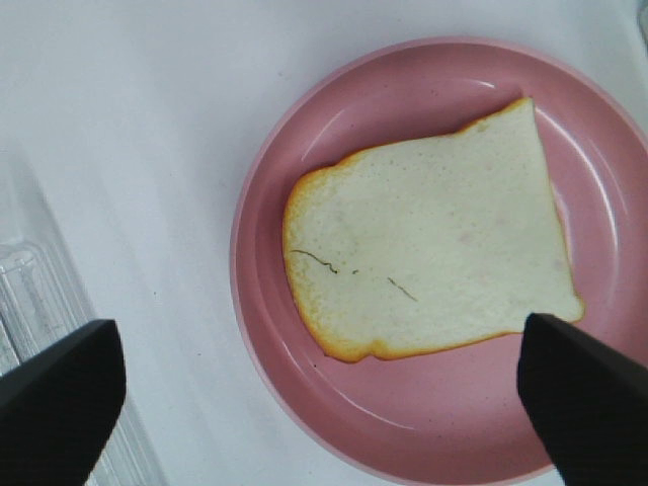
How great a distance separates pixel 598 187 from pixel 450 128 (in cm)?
7.9

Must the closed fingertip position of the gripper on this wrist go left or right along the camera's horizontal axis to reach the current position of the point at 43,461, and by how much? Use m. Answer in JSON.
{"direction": "left", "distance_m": 0.049}

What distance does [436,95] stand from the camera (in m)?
0.252

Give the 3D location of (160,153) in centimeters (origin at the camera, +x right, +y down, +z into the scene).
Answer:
(-8.4, -3.5, 26.0)

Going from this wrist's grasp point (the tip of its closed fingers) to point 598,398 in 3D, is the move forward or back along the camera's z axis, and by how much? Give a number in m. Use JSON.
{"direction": "back", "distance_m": 0.029}

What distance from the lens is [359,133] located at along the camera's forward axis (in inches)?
9.94

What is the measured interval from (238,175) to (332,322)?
9.0 centimetres

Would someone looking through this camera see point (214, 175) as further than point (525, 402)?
Yes

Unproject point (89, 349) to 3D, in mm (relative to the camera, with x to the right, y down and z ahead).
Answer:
(-47, 26, 103)

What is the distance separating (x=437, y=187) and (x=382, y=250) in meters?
0.040

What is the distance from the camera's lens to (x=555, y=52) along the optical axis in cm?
26.0

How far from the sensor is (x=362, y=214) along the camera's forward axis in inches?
9.26

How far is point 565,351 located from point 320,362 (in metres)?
0.168

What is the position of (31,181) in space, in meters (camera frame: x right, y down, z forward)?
(-0.150, -0.020, 0.261)

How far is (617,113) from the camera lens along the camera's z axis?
22.8cm

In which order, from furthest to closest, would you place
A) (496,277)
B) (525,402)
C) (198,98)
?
(198,98) > (496,277) > (525,402)

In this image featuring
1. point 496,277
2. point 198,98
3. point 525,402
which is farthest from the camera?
point 198,98

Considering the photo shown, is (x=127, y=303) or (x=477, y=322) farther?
(x=127, y=303)

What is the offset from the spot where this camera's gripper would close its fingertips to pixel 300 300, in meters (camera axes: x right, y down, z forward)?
(-0.010, 0.006, 0.118)

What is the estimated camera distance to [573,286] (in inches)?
9.34

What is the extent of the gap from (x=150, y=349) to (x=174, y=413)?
0.117ft

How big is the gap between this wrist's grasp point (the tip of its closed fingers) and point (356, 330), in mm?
119

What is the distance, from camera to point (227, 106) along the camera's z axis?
0.851 ft

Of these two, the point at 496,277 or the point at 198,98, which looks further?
the point at 198,98

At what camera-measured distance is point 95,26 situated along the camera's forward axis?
258 mm

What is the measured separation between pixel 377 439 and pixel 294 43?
0.669ft

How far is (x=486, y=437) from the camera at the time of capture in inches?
9.96
